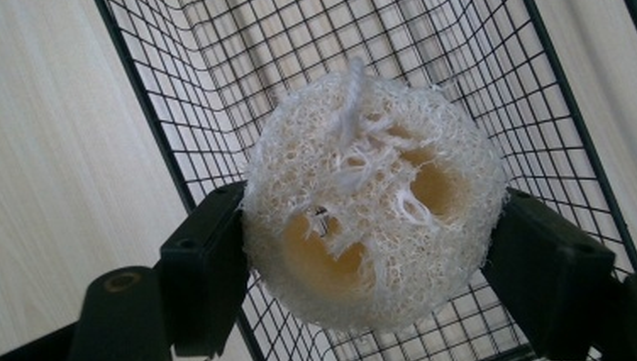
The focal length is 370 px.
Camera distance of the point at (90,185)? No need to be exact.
~0.24 metres
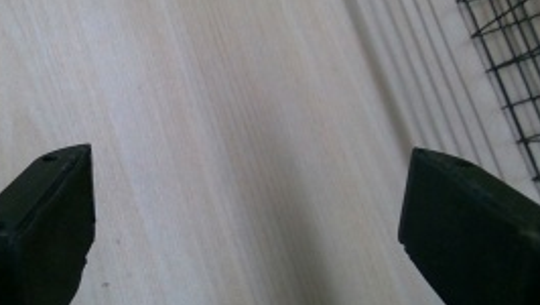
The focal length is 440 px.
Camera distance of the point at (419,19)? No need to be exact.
~0.17 metres
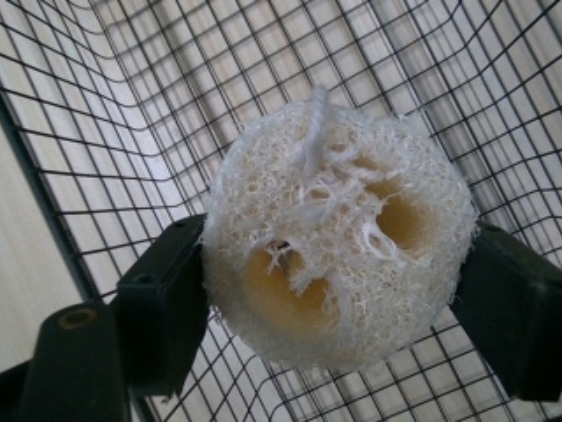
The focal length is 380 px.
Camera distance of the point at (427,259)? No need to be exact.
~0.07 metres
